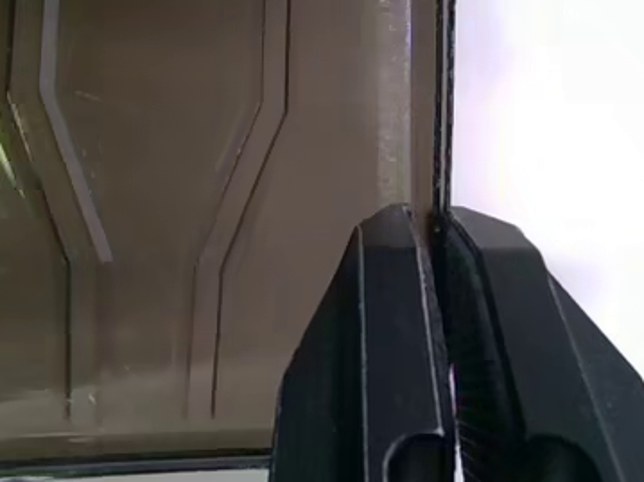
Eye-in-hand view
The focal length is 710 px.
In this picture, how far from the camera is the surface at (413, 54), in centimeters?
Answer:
roughly 10.9 cm
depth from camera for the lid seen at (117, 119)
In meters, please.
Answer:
roughly 0.100 m
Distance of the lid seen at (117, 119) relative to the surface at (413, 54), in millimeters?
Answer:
roughly 46 mm
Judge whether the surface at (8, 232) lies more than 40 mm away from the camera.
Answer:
yes
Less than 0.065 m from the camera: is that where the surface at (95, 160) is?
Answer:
no
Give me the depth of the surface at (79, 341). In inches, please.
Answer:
roughly 3.9 in
